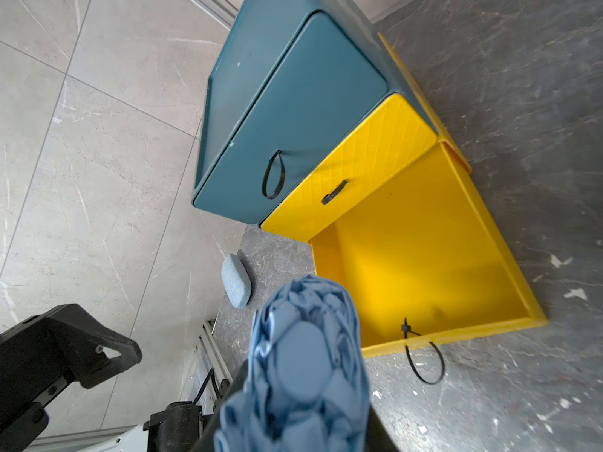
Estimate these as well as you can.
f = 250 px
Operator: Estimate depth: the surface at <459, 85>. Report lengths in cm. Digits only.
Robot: 30.3
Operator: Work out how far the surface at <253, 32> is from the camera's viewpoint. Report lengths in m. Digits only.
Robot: 0.231
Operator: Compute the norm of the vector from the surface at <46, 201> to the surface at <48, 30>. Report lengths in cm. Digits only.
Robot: 30.1
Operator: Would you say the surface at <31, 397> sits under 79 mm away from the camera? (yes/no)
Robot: No.
